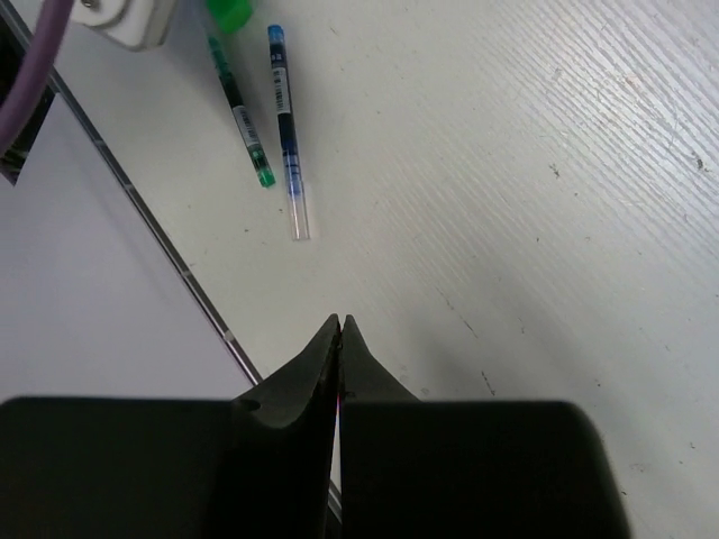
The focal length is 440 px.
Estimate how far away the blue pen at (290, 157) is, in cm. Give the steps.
True size ≈ 14.1 cm
Edges: (274, 25), (301, 239)
Apparent size = √((301 - 274)² + (239 - 25)²) = 216 px
Depth = focal length · true size / apparent size = 440 · 14.1 / 216 = 28.7 cm
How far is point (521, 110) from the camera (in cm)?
23.4
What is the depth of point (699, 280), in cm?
20.9
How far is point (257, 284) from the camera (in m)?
0.33
